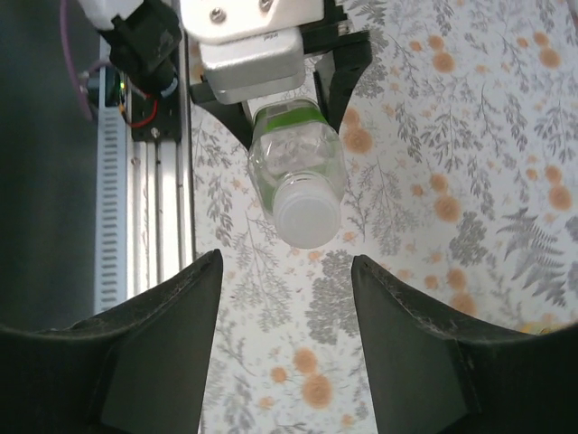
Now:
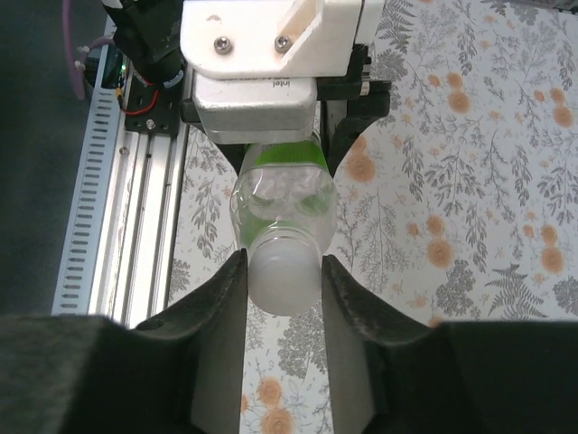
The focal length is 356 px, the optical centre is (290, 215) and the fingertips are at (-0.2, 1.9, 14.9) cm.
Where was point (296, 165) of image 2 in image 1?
[300, 124]
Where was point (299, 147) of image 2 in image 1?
[300, 111]
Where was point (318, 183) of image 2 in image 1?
[322, 134]
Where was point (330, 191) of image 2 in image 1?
[334, 139]
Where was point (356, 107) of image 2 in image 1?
[342, 59]
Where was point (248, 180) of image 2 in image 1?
[259, 147]
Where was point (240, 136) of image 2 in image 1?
[245, 92]
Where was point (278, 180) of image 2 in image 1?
[287, 138]
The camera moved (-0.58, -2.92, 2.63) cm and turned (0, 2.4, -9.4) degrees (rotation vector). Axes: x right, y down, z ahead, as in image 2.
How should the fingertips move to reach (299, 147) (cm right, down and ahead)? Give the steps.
In image 1: (300, 111)
Lens distortion: small
Without the rotation = (300, 111) rotated by (0, -2.4, 9.4) degrees = (302, 113)
Parallax in y = 113 − 147 = -34 px
Pixels from centre = 113 − 215 = -102 px
Depth = (focal length × move down − pixels from centre × move ahead) ÷ parallax = (356 × (-2.92) − (-102) × 2.63) ÷ (-34) = (-1039.52 − (-268.26)) ÷ (-34) = -771.26 ÷ (-34) = 22.7 cm
Right of the camera = (x − centre x) × depth ÷ focal length = (299 − 290) × 22.7 ÷ 356 = 0.6 cm
Down from the camera = (y − centre y) × depth ÷ focal length = (147 − 215) × 22.7 ÷ 356 = -4.3 cm
From the fingertips = (right, down, depth) − fingertips = (0.6, -4.3, 22.7) − (-0.2, 1.9, 14.9) = (0.8, -6.2, 7.8) cm
Would closing now pinch that exact spot? no
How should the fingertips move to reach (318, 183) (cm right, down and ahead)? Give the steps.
In image 1: (322, 134)
Lens distortion: small
Without the rotation = (322, 134) rotated by (0, -2.4, 9.4) degrees = (320, 139)
Parallax in y = 139 − 183 = -44 px
Pixels from centre = 139 − 215 = -76 px
Depth = (focal length × move down − pixels from centre × move ahead) ÷ parallax = (356 × (-2.92) − (-76) × 2.63) ÷ (-44) = (-1039.52 − (-199.88)) ÷ (-44) = -839.64 ÷ (-44) = 19.1 cm
Right of the camera = (x − centre x) × depth ÷ focal length = (318 − 290) × 19.1 ÷ 356 = 1.5 cm
Down from the camera = (y − centre y) × depth ÷ focal length = (183 − 215) × 19.1 ÷ 356 = -1.7 cm
From the fingertips = (right, down, depth) − fingertips = (1.5, -1.7, 19.1) − (-0.2, 1.9, 14.9) = (1.7, -3.6, 4.2) cm
Would closing now pinch that exact spot? no
